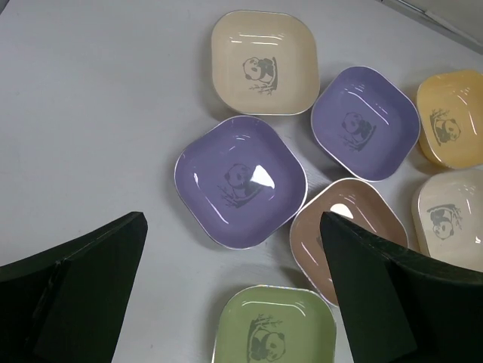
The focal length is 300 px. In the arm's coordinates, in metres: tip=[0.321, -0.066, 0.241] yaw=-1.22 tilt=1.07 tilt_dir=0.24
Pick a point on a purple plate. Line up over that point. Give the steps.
Purple plate: at (240, 181)
Going straight down, the gripper lands at: (207, 229)
Gap right in the image ≈ 0.043 m
Gap up in the image ≈ 0.062 m
Image right, in the arm's axes = (cos(yaw), sin(yaw)) = (cos(-1.22), sin(-1.22)) = (0.344, -0.939)
Image up, in the arm's axes = (-sin(yaw), cos(yaw)) = (0.939, 0.344)
Move = gap right × image right + gap up × image up = 0.043 × (0.344, -0.939) + 0.062 × (0.939, 0.344) = (0.073, -0.019) m
New position = tip + move = (0.321, -0.066) + (0.073, -0.019) = (0.394, -0.085) m
Distance to move = √(0.073² + (-0.019)²) = 0.075 m
Lined up already (within 0.02 m)? 0.075 ≥ 0.02, so no
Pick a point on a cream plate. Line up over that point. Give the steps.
Cream plate: at (264, 52)
Going straight down, the gripper lands at: (207, 229)
Gap right in the image ≈ 0.077 m
Gap up in the image ≈ 0.246 m
Image right, in the arm's axes = (cos(yaw), sin(yaw)) = (cos(-1.22), sin(-1.22)) = (0.344, -0.939)
Image up, in the arm's axes = (-sin(yaw), cos(yaw)) = (0.939, 0.344)
Move = gap right × image right + gap up × image up = 0.077 × (0.344, -0.939) + 0.246 × (0.939, 0.344) = (0.257, 0.012) m
New position = tip + move = (0.321, -0.066) + (0.257, 0.012) = (0.578, -0.054) m
Distance to move = √(0.257² + 0.012²) = 0.257 m
Lined up already (within 0.02 m)? 0.257 ≥ 0.02, so no
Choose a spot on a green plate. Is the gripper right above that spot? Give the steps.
Green plate: at (269, 323)
Going straight down, the gripper lands at: (207, 229)
Gap right in the image ≈ 0.079 m
Gap up in the image ≈ -0.116 m
Image right, in the arm's axes = (cos(yaw), sin(yaw)) = (cos(-1.22), sin(-1.22)) = (0.344, -0.939)
Image up, in the arm's axes = (-sin(yaw), cos(yaw)) = (0.939, 0.344)
Move = gap right × image right + gap up × image up = 0.079 × (0.344, -0.939) + (-0.116) × (0.939, 0.344) = (-0.082, -0.114) m
New position = tip + move = (0.321, -0.066) + (-0.082, -0.114) = (0.239, -0.180) m
Distance to move = √((-0.082)² + (-0.114)²) = 0.140 m
Lined up (within 0.02 m)? 0.140 ≥ 0.02, so no
